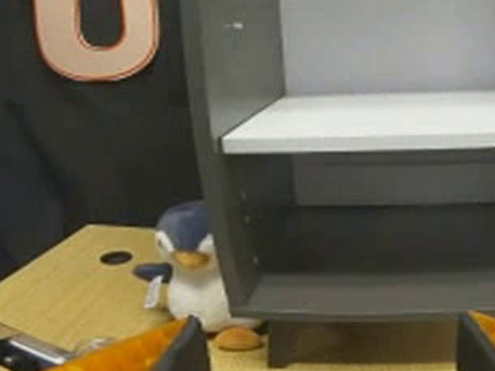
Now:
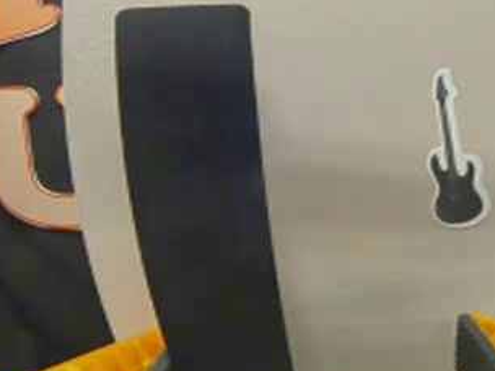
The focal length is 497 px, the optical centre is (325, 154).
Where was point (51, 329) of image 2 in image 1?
[79, 194]
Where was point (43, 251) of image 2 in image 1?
[80, 105]
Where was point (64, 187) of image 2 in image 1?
[107, 41]
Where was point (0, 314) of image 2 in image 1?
[37, 176]
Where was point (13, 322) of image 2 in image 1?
[44, 190]
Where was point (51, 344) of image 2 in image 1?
[77, 212]
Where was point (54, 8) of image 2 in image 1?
out of view
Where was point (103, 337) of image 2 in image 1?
[133, 190]
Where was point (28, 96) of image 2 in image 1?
out of view
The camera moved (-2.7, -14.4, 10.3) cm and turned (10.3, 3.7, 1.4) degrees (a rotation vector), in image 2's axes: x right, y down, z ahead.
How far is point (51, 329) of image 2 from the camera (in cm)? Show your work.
Same point in image 1: (79, 194)
Lens distortion: too large to triangulate
Estimated depth ≈ 84.9 cm
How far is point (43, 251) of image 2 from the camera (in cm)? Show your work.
Same point in image 1: (80, 105)
Lens distortion: too large to triangulate
Estimated depth ≈ 81.7 cm
